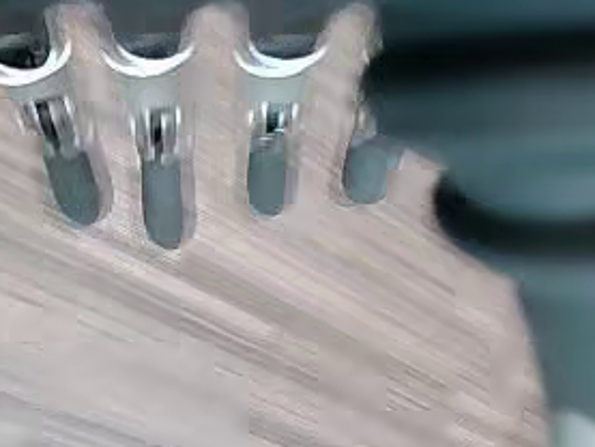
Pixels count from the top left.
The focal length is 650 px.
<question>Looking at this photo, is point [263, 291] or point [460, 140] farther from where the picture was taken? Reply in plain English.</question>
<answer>Of point [263, 291] and point [460, 140], the more distant from the viewpoint is point [263, 291].</answer>
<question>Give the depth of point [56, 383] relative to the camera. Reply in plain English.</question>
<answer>The distance between the lens and point [56, 383] is 0.557 metres.</answer>
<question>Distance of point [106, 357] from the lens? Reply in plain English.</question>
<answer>Seen from the camera, point [106, 357] lies at a depth of 0.593 metres.</answer>
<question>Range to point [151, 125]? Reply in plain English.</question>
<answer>Along the camera's viewing axis, point [151, 125] is 0.152 metres out.</answer>
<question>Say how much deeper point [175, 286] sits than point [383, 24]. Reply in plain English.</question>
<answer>The depth of point [175, 286] exceeds that of point [383, 24] by 0.581 metres.</answer>
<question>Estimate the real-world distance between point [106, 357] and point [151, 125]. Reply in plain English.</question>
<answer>The distance of point [106, 357] from point [151, 125] is about 0.489 metres.</answer>
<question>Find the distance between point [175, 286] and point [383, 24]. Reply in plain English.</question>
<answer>The vector from point [175, 286] to point [383, 24] has a length of 0.602 metres.</answer>
